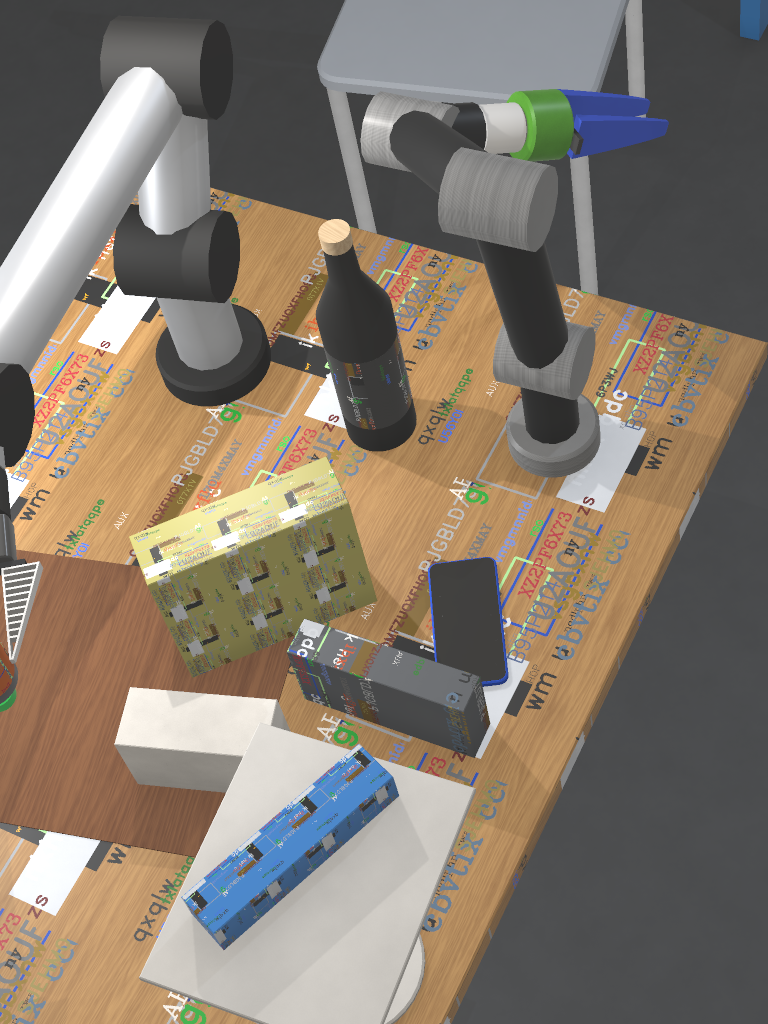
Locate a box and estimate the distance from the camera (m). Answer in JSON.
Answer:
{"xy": [291, 846], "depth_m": 1.413}

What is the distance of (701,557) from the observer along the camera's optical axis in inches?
106.93

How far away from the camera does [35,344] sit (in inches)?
64.69

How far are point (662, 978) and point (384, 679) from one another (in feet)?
3.081

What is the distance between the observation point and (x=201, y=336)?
6.248 ft

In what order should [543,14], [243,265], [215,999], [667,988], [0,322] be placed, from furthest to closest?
[543,14]
[667,988]
[243,265]
[0,322]
[215,999]

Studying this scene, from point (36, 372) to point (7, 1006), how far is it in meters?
0.732

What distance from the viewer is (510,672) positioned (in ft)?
5.681

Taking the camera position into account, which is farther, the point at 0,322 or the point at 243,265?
the point at 243,265

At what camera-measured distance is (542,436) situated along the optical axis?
5.979ft

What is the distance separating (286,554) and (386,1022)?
0.430m

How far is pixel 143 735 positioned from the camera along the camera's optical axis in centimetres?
165.2

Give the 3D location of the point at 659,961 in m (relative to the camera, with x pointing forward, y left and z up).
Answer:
(2.383, -0.365, -0.595)

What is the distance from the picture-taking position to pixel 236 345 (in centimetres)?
194.8

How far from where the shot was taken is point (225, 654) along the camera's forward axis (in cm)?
176.7

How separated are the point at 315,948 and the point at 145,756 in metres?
0.329

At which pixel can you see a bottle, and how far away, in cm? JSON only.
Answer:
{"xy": [363, 348], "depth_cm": 175.8}

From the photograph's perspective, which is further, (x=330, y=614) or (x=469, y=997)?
(x=469, y=997)

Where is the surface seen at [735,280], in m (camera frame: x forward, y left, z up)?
(3.002, -0.586, 0.386)
